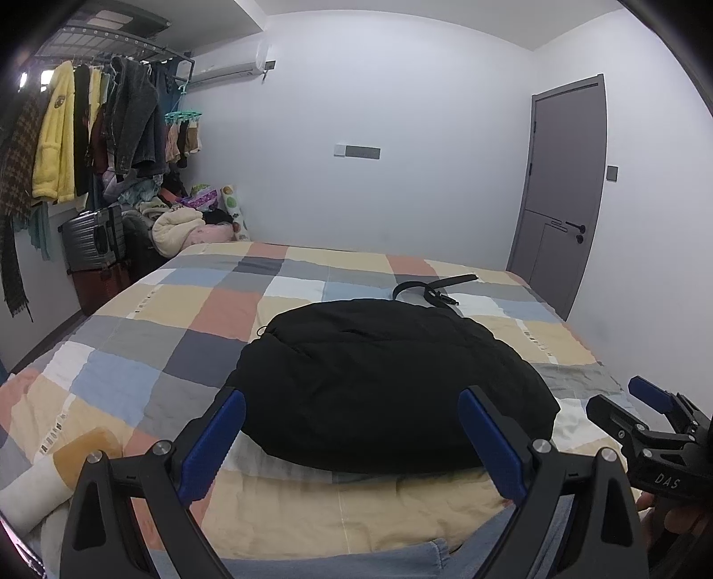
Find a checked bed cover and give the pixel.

213,311

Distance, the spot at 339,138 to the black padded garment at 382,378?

2.004 m

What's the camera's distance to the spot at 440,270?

1.161 m

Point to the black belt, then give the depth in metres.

428,287, 0.929 m

